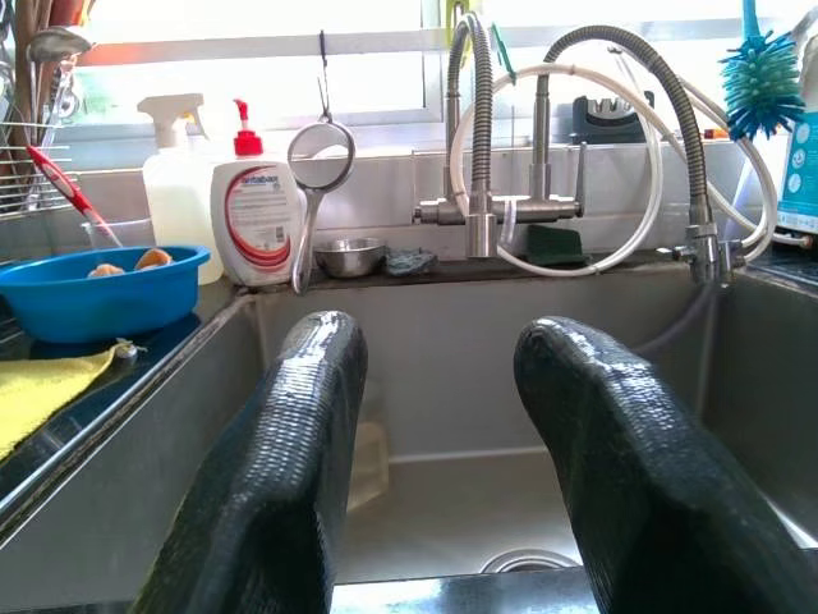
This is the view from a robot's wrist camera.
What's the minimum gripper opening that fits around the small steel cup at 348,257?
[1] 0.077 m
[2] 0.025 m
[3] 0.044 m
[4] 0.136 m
1

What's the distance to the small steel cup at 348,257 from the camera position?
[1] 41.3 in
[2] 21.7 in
2

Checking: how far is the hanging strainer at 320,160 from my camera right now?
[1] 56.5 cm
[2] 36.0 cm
1

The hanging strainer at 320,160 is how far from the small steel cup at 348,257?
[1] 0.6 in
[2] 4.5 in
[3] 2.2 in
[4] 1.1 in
2

